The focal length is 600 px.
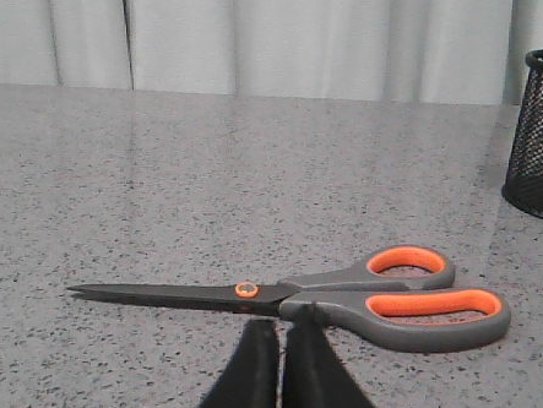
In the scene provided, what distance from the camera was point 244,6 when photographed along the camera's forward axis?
0.623 m

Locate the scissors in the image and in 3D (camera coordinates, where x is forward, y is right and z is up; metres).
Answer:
(381, 299), at (0.277, 0.051, -0.044)

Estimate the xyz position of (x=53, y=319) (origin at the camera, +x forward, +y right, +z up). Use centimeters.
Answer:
(26.8, -9.5, -5.0)

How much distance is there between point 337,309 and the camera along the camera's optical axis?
0.270 m

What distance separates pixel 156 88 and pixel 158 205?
0.915 feet

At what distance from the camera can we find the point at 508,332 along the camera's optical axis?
0.907 feet

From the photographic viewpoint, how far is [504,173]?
18.11 inches

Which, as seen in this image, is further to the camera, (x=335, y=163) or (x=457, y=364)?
(x=335, y=163)

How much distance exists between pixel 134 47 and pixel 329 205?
0.319 metres

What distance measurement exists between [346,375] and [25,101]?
0.542 m

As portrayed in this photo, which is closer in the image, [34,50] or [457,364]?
[457,364]

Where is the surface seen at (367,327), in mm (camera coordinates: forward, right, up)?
(262, 41, -54)

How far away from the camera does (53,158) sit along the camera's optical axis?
17.32 inches

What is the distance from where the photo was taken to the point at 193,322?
27.1 centimetres

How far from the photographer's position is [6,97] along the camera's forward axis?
57.3 cm

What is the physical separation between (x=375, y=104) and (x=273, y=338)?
0.548 metres

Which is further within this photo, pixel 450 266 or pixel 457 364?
pixel 450 266

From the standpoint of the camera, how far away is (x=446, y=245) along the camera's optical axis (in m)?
0.349
